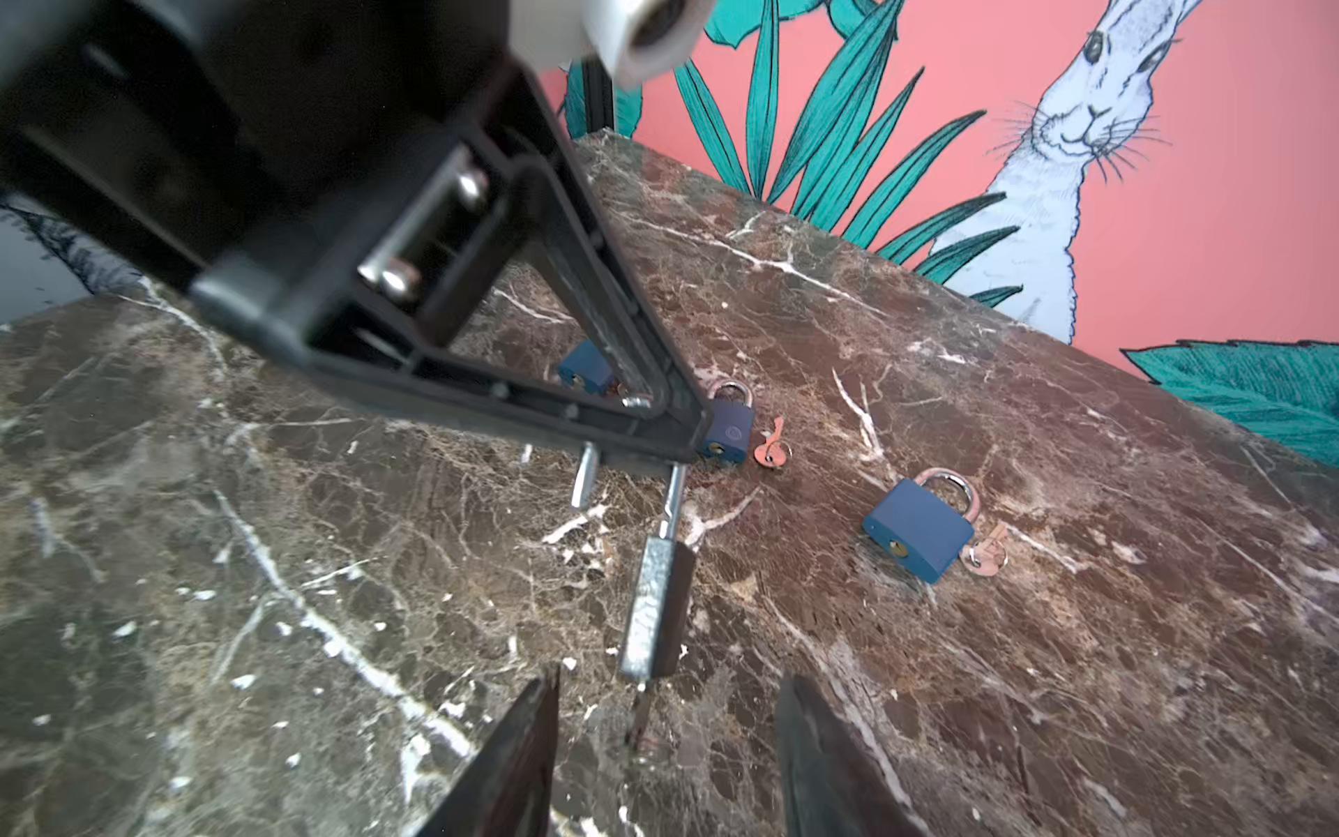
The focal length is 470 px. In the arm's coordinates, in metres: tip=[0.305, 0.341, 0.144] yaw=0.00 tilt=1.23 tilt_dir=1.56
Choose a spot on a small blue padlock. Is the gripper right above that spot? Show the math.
Small blue padlock: at (923, 533)
Spot straight below the gripper: (659, 703)
Offset right in the image ≈ 0.146 m
Offset up in the image ≈ 0.108 m
Image right, in the arm's axes = (cos(yaw), sin(yaw)) = (cos(0.00), sin(0.00)) = (1.000, 0.000)
Image up, in the arm's axes = (-sin(yaw), cos(yaw)) = (0.000, 1.000)
Move = offset right × image right + offset up × image up = 0.146 × (1.000, 0.000) + 0.108 × (0.000, 1.000) = (0.146, 0.108) m
Goal = tip + move = (0.305, 0.341) + (0.146, 0.108) = (0.451, 0.449) m
Distance to move = √(0.146² + 0.108²) = 0.182 m
Lined up (within 0.02 m)? 0.182 ≥ 0.02, so no
